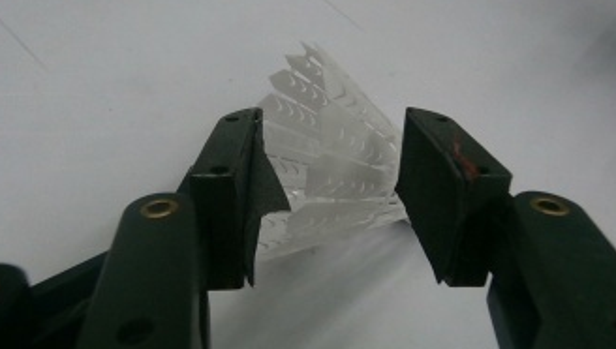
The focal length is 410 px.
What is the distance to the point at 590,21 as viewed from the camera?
0.750ft

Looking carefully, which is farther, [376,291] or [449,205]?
[376,291]

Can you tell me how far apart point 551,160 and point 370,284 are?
104 mm

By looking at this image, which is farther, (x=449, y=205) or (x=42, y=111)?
(x=42, y=111)

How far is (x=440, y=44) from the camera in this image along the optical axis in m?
0.198

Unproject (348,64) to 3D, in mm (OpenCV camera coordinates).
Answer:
(18, -49, 180)

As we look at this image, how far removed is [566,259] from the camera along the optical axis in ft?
0.202

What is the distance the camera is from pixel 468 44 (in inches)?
7.95

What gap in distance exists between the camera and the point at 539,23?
0.220 m

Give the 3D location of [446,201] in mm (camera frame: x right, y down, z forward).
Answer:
(29, 6, 86)

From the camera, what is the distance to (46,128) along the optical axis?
14.1cm

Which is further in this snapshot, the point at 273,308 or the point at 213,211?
the point at 273,308

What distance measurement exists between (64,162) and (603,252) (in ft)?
0.490

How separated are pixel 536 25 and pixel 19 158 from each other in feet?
0.814

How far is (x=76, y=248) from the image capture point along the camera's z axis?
12.5cm

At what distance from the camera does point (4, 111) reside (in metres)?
0.141

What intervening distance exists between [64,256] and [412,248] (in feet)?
0.373

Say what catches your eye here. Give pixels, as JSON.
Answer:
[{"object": "shuttlecock", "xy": [327, 160]}]
